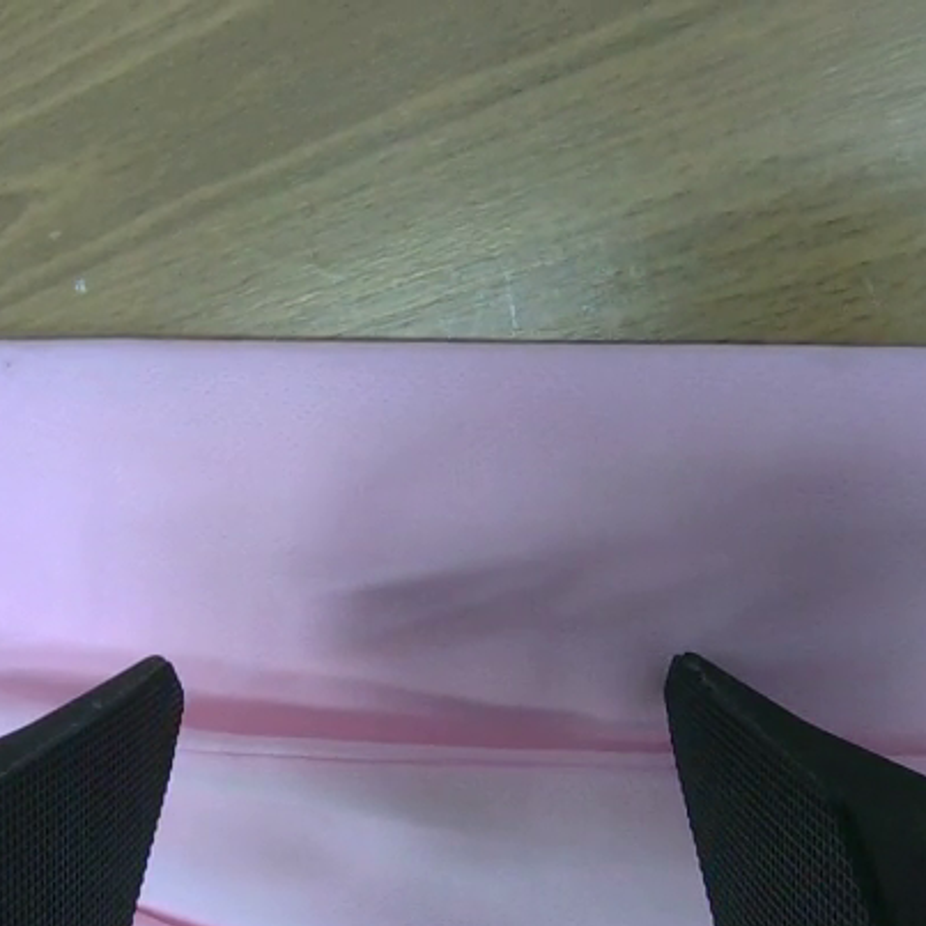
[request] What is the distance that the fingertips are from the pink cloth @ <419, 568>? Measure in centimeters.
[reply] 2.4 cm
